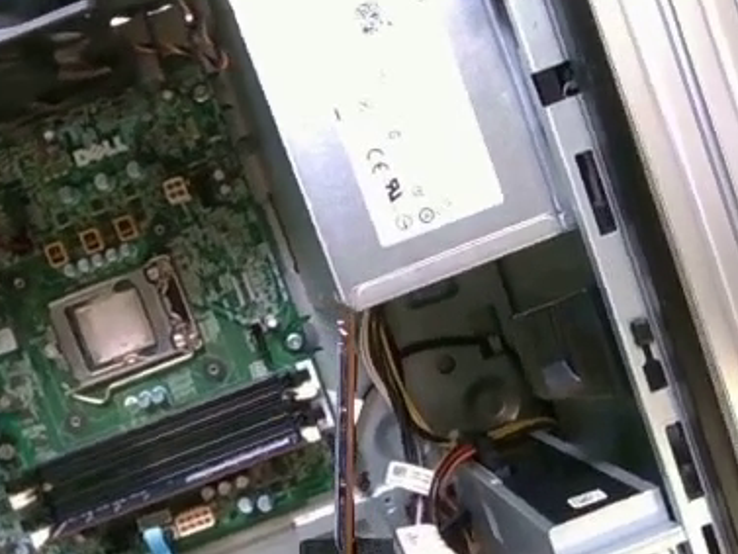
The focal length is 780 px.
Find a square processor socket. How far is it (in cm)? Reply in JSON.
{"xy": [130, 325], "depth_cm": 38.6}
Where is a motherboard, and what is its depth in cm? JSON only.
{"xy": [42, 322], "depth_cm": 38.9}
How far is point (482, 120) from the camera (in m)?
0.25
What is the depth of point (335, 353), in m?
0.40
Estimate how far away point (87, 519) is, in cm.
37.8
